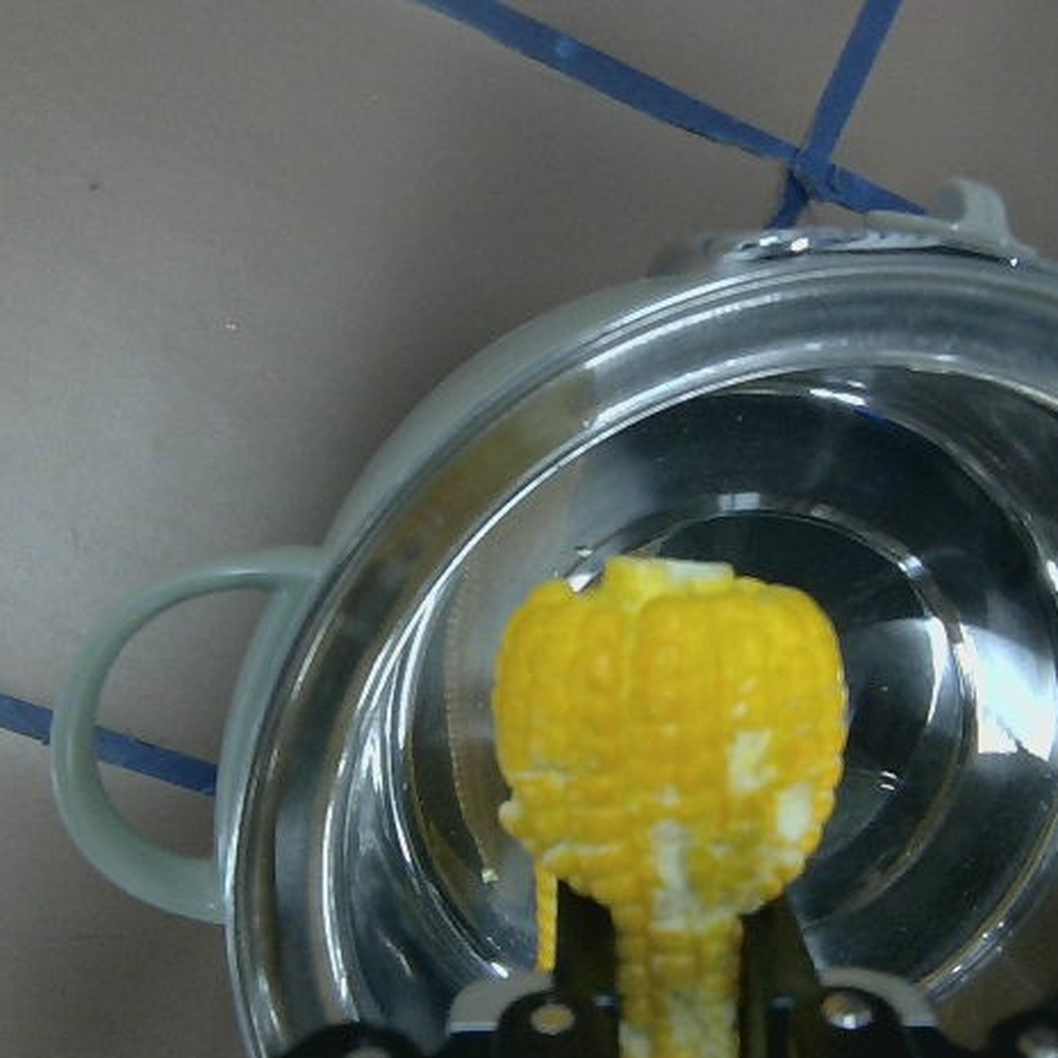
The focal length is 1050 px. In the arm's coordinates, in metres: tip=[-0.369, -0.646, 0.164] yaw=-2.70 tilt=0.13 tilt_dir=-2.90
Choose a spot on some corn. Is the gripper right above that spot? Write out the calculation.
Corn: at (672, 695)
Going straight down, the gripper lands at: (666, 928)
Gap right in the picture ≈ 0.000 m
Gap up in the picture ≈ 0.039 m
Picture right, in the arm's axes = (cos(yaw), sin(yaw)) = (cos(-2.70), sin(-2.70)) = (-0.904, -0.427)
Picture up, in the arm's axes = (-sin(yaw), cos(yaw)) = (0.427, -0.904)
Move = gap right × picture right + gap up × picture up = 0.000 × (-0.904, -0.427) + 0.039 × (0.427, -0.904) = (0.017, -0.035) m
New position = tip + move = (-0.369, -0.646) + (0.017, -0.035) = (-0.352, -0.681) m
Distance to move = √(0.017² + (-0.035)²) = 0.039 m
Lined up (within 0.02 m)? 0.039 ≥ 0.02, so no
